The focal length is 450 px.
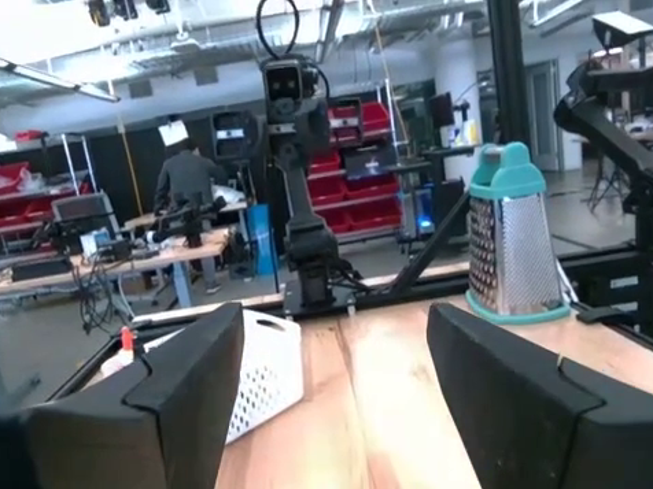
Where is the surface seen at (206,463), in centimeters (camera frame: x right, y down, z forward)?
(-2.1, 3.9, 7.7)

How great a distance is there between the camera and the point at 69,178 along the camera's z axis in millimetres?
4295

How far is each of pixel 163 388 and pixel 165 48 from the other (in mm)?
5190

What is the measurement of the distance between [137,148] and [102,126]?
0.685 meters

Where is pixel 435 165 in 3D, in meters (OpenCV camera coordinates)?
(0.927, -0.681, 3.881)

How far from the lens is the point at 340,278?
822mm

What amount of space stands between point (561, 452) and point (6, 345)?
13.976ft

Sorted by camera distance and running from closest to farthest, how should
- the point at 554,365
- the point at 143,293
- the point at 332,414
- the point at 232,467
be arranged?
the point at 554,365, the point at 232,467, the point at 332,414, the point at 143,293

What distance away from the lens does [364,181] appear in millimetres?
4468

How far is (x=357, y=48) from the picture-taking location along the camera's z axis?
16.028 feet

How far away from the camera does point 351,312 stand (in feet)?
2.470

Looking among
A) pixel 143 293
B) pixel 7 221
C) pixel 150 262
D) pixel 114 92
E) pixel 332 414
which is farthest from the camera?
pixel 114 92

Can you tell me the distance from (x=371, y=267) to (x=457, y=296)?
120.76 inches

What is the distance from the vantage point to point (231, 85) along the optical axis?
4.951m

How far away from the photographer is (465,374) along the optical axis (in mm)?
89

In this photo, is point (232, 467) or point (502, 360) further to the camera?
point (232, 467)

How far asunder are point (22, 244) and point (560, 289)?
495.2 cm

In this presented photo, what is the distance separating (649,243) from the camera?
794mm

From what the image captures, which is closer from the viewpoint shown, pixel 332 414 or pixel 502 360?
pixel 502 360

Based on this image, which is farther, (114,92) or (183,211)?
(114,92)

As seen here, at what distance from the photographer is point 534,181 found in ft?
1.984

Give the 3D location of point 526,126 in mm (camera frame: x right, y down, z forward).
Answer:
(312, -185, 716)

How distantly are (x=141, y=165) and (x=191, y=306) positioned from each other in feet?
8.934
